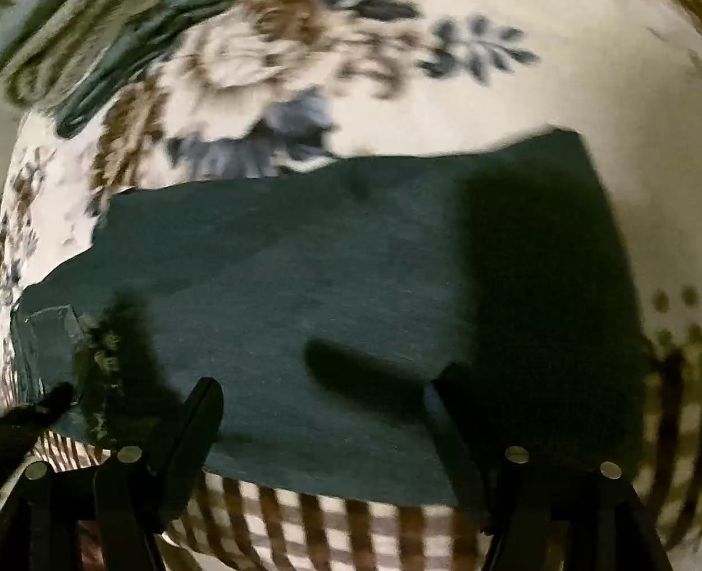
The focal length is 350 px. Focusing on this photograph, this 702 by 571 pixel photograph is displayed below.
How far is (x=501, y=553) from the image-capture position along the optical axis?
44 mm

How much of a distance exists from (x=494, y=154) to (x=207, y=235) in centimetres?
15.6

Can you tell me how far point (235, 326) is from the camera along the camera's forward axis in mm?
173

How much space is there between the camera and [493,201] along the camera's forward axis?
0.13 m

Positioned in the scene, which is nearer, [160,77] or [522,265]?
[522,265]

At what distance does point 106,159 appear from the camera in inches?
10.76

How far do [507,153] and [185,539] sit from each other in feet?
1.07

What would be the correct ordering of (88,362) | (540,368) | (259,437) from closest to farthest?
(540,368) < (259,437) < (88,362)

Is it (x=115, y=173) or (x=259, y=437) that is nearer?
(x=259, y=437)

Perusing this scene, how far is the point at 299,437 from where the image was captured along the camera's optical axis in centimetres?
15.6

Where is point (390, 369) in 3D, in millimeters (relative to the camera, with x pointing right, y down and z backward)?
(17, 35, -144)

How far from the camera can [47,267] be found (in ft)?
1.03

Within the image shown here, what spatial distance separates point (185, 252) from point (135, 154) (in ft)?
0.48

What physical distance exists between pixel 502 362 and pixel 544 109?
123 mm

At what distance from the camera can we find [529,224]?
0.421 feet

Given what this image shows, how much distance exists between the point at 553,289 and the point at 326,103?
155mm

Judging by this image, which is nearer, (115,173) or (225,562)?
(225,562)

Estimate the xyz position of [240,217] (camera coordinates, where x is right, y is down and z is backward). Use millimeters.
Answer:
(-59, -37, -179)

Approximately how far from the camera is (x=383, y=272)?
14.8 centimetres

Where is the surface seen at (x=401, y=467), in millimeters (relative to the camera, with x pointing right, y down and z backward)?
(24, 81, -138)

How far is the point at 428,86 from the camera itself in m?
0.16

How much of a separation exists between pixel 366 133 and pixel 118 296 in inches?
7.85

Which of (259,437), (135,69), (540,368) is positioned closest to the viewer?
(540,368)
